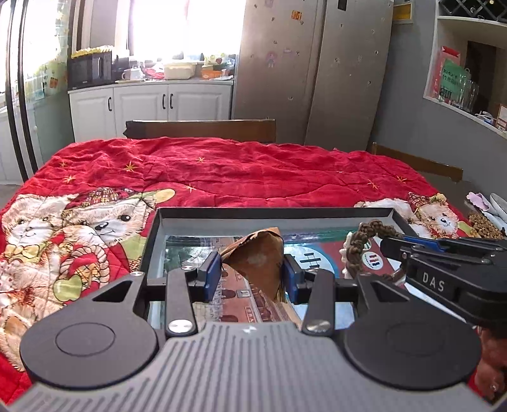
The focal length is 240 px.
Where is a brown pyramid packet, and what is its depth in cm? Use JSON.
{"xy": [256, 255], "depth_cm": 13.6}
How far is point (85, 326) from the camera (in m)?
0.050
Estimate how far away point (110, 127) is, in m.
1.564
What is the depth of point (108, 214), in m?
0.282
